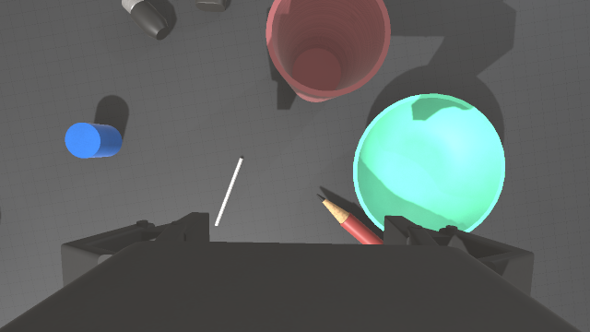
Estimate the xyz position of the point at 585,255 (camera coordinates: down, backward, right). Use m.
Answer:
(0.079, -0.258, 0.255)

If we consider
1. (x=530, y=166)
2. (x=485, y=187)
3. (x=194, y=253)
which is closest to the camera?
(x=194, y=253)

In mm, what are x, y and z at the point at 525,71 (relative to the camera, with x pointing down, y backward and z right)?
(-79, -247, 193)

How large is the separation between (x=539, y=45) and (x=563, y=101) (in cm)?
5.2

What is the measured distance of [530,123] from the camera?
0.819 feet

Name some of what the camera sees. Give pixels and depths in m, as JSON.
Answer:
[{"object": "bowl", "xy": [430, 163], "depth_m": 0.249}, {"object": "cylinder", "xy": [92, 140], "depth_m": 0.224}, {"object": "cup", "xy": [327, 44], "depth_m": 0.232}, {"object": "marker", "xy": [352, 224], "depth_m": 0.243}]

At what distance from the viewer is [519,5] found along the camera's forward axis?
0.796ft

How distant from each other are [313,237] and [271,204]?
4.7 centimetres

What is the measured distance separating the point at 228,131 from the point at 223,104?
2.3cm

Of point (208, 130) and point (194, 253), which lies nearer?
point (194, 253)

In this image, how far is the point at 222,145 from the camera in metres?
0.252

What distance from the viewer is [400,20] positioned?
244mm

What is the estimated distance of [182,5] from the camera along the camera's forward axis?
0.799 ft

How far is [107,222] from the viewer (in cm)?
25.7

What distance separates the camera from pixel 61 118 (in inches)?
9.87

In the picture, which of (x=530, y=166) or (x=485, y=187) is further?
(x=530, y=166)

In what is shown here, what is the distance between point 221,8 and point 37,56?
0.161m

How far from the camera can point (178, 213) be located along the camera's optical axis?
0.257m
